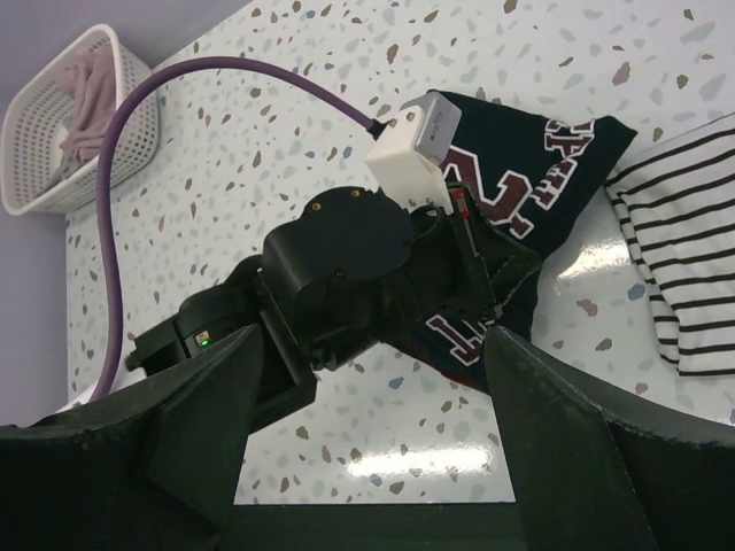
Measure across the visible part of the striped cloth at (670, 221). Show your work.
Physical size ≈ 18.8 cm
Opposite edges: (670, 139), (670, 363)
Apparent size = 363 − 139 = 224 px
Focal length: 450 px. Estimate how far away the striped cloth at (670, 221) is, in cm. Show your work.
Depth = focal length × physical size ÷ apparent size = 450 × 18.8 ÷ 224 = 37.8 cm
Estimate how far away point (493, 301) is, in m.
0.319
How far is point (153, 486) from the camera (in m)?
0.076
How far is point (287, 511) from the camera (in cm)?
53.6
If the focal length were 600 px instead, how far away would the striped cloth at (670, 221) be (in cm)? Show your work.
Depth = focal length × physical size ÷ apparent size = 600 × 18.8 ÷ 224 = 50.4 cm
